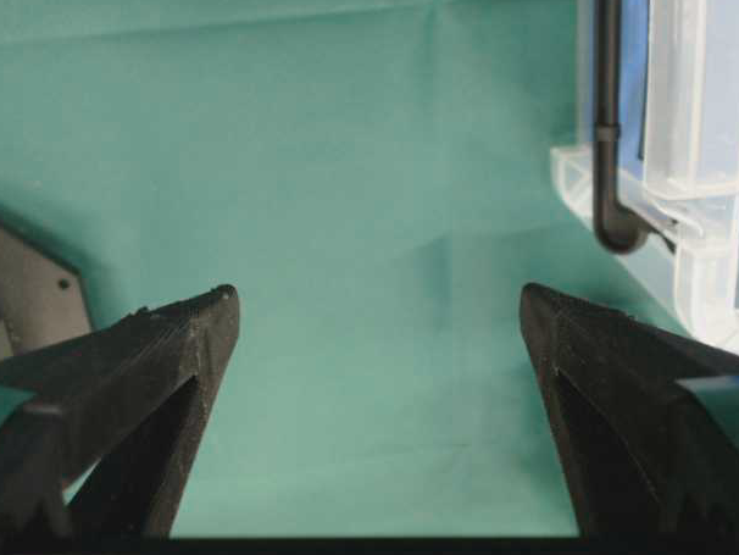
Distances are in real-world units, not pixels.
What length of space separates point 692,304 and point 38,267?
0.278 m

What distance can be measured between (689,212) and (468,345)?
19.7 cm

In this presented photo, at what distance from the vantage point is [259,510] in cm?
44.9

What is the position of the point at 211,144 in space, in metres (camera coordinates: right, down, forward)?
(-0.074, -0.062, 0.363)

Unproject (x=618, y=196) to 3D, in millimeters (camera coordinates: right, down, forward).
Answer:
(93, -30, 290)

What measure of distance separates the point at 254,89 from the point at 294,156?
0.036 metres

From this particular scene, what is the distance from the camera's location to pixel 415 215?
0.385 metres

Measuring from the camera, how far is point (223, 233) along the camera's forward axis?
380mm

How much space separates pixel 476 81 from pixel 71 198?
199 millimetres

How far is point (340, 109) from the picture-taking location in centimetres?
36.2

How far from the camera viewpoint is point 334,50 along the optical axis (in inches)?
13.82

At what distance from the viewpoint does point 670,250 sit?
259mm

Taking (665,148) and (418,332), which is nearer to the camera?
(665,148)

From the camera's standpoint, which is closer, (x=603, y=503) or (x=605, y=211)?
(x=603, y=503)

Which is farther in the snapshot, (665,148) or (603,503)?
(665,148)

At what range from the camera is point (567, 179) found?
1.197ft

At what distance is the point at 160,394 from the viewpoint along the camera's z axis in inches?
4.88
